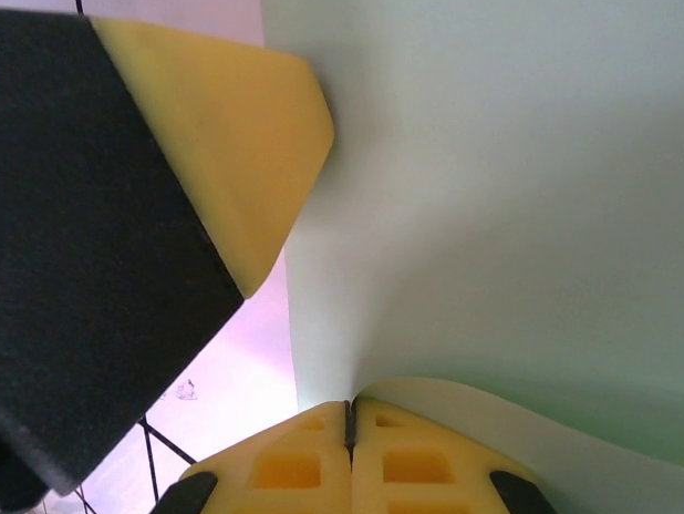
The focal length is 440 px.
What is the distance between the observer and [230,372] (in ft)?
0.409

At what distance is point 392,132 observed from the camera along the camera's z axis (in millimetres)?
76

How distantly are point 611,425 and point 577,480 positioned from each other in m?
0.011

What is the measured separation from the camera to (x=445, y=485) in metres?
0.060

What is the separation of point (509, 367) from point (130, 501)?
8.45 inches

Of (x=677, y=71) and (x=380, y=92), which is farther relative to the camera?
(x=380, y=92)

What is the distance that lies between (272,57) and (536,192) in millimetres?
43

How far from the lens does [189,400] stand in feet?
0.476

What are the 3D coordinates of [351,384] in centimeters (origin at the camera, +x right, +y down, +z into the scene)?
(0.2, 2.8, 9.5)

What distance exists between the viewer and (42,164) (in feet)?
0.144

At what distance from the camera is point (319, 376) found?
0.101m

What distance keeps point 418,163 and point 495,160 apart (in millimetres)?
13

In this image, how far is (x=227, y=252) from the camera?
0.056 meters

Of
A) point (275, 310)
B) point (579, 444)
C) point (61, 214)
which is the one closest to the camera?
point (61, 214)

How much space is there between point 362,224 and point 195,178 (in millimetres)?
39

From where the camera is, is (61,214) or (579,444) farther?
(579,444)

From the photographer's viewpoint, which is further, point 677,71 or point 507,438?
point 507,438

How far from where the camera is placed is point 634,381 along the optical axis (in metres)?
0.060

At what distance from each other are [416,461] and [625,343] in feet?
0.119

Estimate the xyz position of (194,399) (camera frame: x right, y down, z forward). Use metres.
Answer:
(-0.049, 0.047, 0.142)

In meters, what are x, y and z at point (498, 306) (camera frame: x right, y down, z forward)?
(0.025, 0.008, 0.070)

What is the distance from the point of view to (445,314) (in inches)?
3.02

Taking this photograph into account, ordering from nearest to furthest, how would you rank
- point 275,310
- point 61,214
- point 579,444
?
point 61,214 < point 579,444 < point 275,310
